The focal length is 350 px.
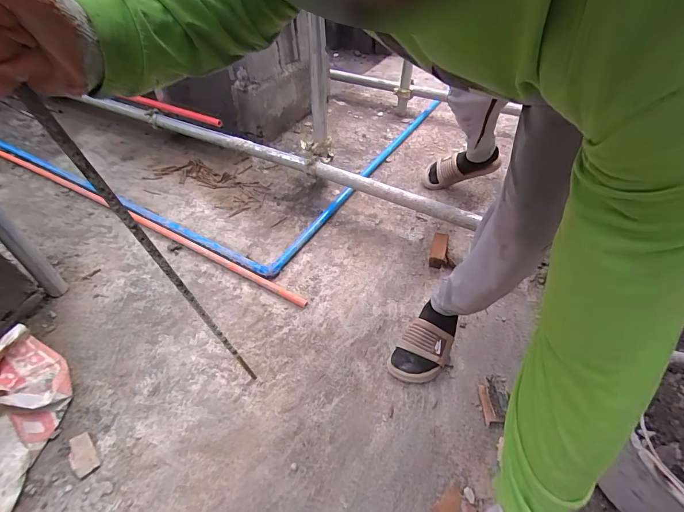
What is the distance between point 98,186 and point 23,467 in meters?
0.658

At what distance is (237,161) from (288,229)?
0.448m

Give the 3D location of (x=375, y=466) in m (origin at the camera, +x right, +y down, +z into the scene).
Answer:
(0.065, 0.407, 0.685)

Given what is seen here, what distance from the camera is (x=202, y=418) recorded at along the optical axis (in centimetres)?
74.3

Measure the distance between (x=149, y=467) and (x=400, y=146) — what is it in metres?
1.331

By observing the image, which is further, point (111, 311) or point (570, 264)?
point (111, 311)

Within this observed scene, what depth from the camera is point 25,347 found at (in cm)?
81.4

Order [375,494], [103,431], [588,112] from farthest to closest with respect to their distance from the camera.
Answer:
[103,431], [375,494], [588,112]

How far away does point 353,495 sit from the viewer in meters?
0.654

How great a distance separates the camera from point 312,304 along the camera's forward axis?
0.945m

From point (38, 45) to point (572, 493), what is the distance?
1.881 feet

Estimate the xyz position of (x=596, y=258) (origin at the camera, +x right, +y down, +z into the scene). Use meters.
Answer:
(0.157, 0.001, 0.218)

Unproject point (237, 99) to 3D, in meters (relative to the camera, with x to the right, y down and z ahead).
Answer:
(-0.404, -0.609, 1.374)

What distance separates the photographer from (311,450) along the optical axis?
27.71 inches

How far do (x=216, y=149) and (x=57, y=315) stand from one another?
2.744 ft

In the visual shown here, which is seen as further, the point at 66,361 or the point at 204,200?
the point at 204,200

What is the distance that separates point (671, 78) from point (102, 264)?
122.1 centimetres

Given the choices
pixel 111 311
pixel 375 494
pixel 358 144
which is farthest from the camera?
pixel 358 144

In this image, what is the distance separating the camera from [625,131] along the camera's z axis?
16.3cm

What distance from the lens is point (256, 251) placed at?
108.9 cm

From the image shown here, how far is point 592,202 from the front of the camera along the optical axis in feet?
0.691

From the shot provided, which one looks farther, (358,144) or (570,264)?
(358,144)

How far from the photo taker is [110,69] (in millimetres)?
287
